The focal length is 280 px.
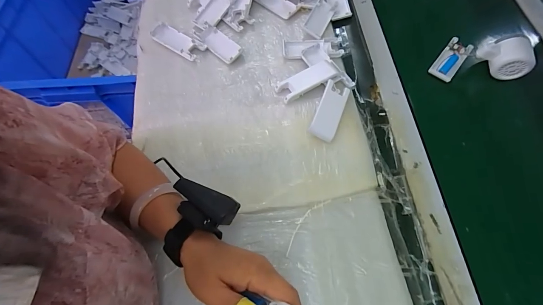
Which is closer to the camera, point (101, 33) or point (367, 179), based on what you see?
point (367, 179)

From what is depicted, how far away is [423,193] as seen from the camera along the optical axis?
1.323 ft

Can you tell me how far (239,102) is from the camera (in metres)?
0.458

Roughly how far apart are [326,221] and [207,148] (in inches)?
7.92

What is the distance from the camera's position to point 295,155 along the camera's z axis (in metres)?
0.421

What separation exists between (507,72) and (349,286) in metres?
0.446

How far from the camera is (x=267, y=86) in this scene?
47.2 cm

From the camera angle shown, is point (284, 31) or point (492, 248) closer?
point (492, 248)

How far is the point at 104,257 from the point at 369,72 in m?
0.457

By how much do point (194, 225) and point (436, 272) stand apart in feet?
0.998

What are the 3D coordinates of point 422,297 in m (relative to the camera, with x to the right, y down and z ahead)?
(0.185, 0.178, 0.347)

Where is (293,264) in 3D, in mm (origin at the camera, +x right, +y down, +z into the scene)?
(29, 144, 362)

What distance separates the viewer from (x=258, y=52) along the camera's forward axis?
0.508 m

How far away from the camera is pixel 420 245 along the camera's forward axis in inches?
14.73

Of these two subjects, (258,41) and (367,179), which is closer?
(367,179)

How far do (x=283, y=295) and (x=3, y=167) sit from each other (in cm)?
23.0

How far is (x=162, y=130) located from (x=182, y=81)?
0.337 ft

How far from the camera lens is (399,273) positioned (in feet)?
1.165

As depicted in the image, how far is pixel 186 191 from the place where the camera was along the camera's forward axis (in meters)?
0.305

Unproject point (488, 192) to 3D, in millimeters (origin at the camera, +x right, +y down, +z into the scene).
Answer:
(325, 59, 423)

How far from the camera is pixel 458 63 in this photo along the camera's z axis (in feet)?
1.645

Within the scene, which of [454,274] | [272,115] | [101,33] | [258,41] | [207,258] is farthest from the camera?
[101,33]

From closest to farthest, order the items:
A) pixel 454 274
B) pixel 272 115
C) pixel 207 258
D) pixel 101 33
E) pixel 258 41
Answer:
pixel 207 258
pixel 454 274
pixel 272 115
pixel 258 41
pixel 101 33
